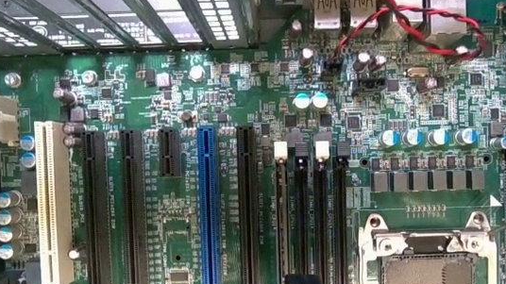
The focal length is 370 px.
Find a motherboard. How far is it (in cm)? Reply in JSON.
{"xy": [183, 180], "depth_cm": 20.2}
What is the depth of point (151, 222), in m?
0.203
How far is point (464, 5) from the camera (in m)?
0.169
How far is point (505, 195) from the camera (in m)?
0.200
